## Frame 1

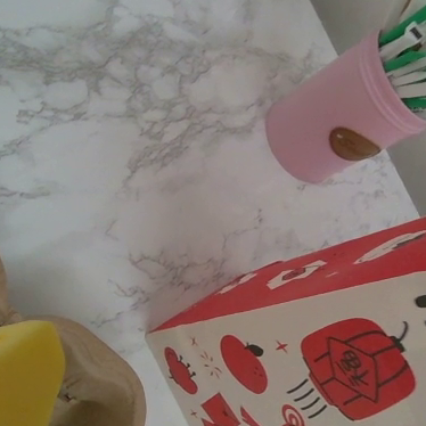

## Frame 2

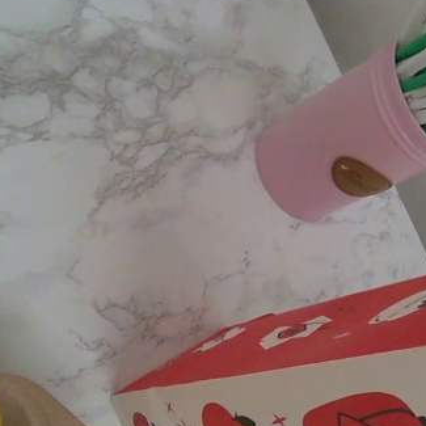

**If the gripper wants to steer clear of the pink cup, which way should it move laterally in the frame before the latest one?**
Left

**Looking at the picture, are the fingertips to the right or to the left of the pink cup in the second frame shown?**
Left

